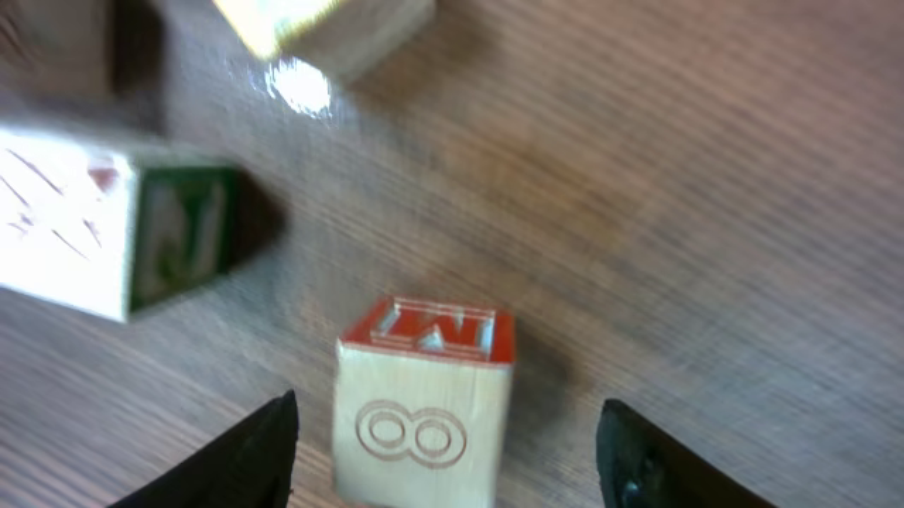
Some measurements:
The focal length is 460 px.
Q1. Is the numbered cube at (425, 353) within a radius of 4.8 centimeters around the gripper fingertips? Yes or no?
A1. Yes

